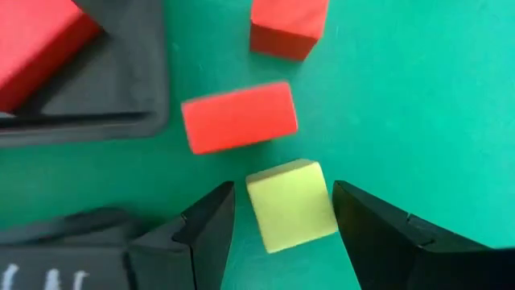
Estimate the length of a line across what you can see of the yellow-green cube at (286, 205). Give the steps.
Real size ≈ 2.9 cm
Edge pixels: (255, 215), (327, 193)
Apparent size = √((327 − 255)² + (215 − 193)²) = 75 px
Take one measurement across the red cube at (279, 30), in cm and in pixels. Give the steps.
Real size ≈ 2.8 cm
Edge pixels: (250, 30), (323, 30)
Apparent size = 323 − 250 = 73 px
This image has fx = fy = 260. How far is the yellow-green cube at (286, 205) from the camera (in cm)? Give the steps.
Distance = focal length × real size ÷ apparent size = 260 × 2.9 ÷ 75 = 10.1 cm
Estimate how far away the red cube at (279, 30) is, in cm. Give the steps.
Distance = focal length × real size ÷ apparent size = 260 × 2.8 ÷ 73 = 10.0 cm
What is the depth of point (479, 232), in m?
0.134
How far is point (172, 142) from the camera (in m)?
0.123
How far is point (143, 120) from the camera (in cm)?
12.1
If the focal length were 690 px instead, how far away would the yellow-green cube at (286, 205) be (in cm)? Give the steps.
Distance = focal length × real size ÷ apparent size = 690 × 2.9 ÷ 75 = 26.7 cm
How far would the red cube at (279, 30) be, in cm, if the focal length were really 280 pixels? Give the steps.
Distance = focal length × real size ÷ apparent size = 280 × 2.8 ÷ 73 = 10.7 cm
